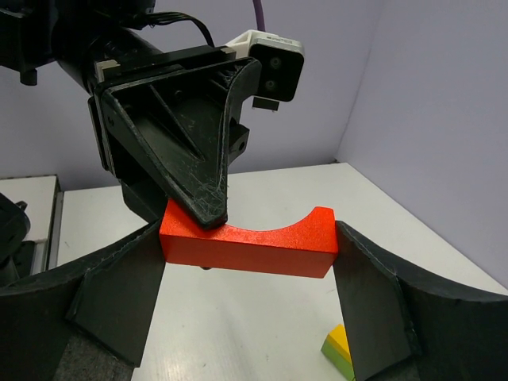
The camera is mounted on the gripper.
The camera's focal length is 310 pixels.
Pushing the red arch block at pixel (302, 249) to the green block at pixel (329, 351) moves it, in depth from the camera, farther
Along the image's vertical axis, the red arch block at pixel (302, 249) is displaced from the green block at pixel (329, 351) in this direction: up.
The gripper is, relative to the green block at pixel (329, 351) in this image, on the left.
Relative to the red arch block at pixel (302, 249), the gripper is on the left.
